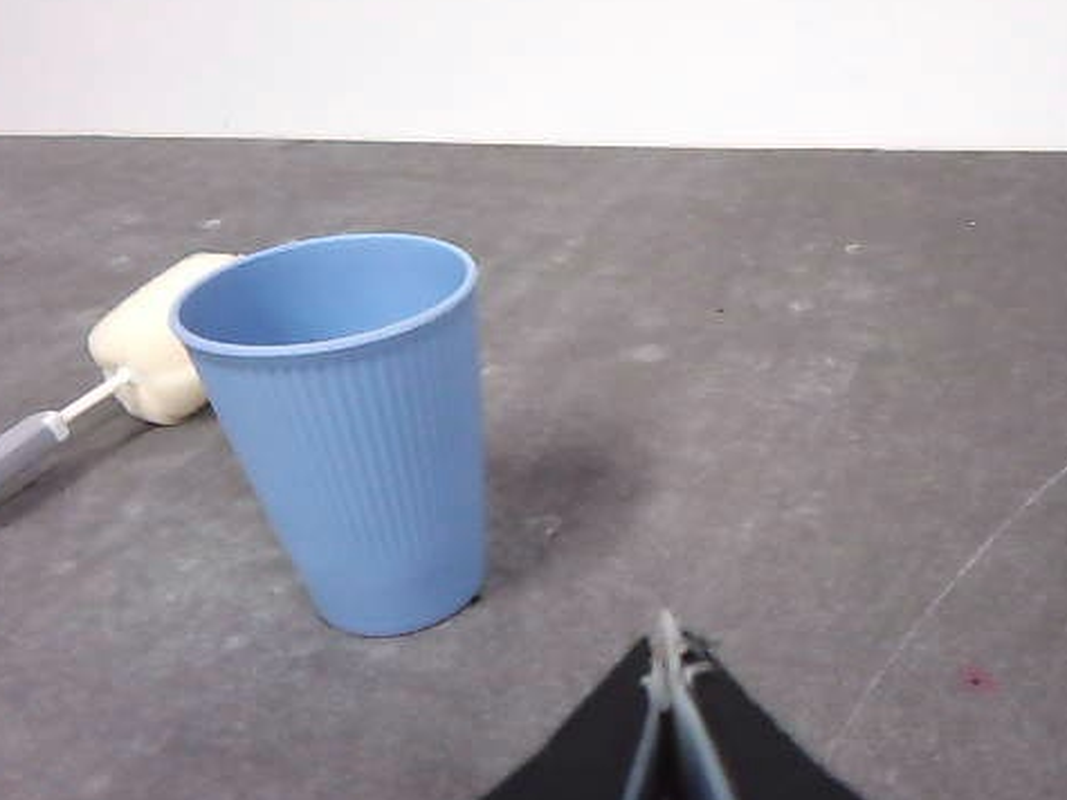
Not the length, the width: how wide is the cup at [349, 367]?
The cup at [349, 367]: about 0.069 m.
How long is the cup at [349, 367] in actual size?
0.121 m, roughly.
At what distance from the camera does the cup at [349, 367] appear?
0.258 m from the camera.
